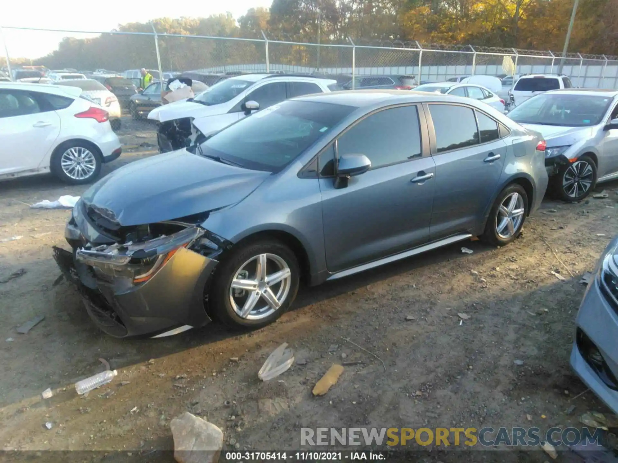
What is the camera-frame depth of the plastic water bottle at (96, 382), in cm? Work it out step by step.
Edge pixels: (75, 390), (117, 372)
True size across the line of sight ≈ 29.2 cm
Size in the image = √((117 − 75)² + (390 − 372)²) = 46 px
Focal length ≈ 450 px
Distance = focal length × true size / size in the image = 450 × 29.2 / 46 = 285.7 cm
